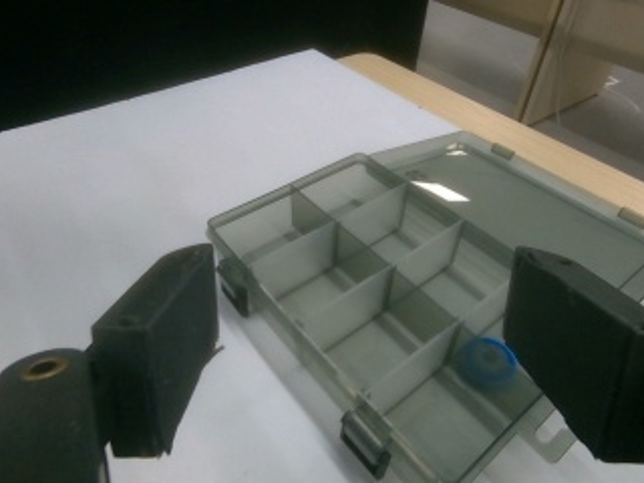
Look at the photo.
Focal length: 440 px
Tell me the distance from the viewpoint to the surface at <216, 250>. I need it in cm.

It's roughly 26.6 centimetres from the lens.

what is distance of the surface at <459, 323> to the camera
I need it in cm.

The camera is 21.7 centimetres from the surface at <459, 323>.

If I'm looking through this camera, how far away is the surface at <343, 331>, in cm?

Estimated at 25.1 centimetres.

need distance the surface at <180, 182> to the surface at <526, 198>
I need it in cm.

28.5 centimetres

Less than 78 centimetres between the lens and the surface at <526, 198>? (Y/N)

Y.

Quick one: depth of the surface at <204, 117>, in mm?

Somewhere near 450 millimetres.

